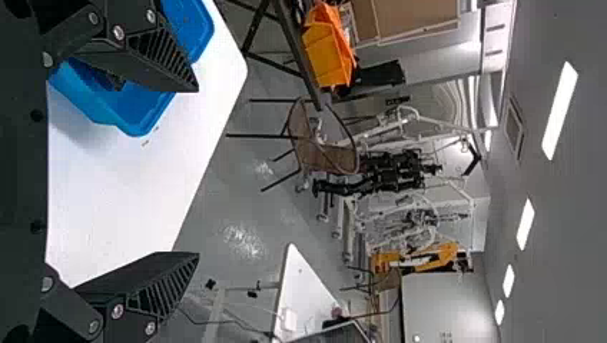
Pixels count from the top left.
Q: Please tell me whether the spot at (269, 236) or the spot at (171, 105) is farther from the camera.
(a) the spot at (269, 236)
(b) the spot at (171, 105)
A: a
Q: Looking at this photo, what's the depth of the spot at (414, 85)?
(a) 4.72 m
(b) 0.97 m
(c) 2.78 m
(d) 1.64 m
A: a
Q: Could you estimate how far the spot at (261, 302) is from the camera?
(a) 21.55 m
(b) 2.25 m
(c) 10.14 m
(d) 4.77 m
A: b
Q: Which one's nearer, the spot at (457, 327) or the spot at (70, 135)?
(a) the spot at (457, 327)
(b) the spot at (70, 135)
A: b
Q: For this image, is the spot at (322, 236) less than 2 m away from the camera?
(a) Yes
(b) No
A: b
Q: Can you estimate how far the spot at (322, 236) is from the spot at (171, 105)?
(a) 5.77 m
(b) 3.21 m
(c) 1.79 m
(d) 10.37 m
A: b
Q: If you measured straight from the spot at (269, 236) to the spot at (414, 85) with a ruler, what would you get?
(a) 3.48 m
(b) 1.80 m
(c) 6.70 m
(d) 12.91 m
A: a
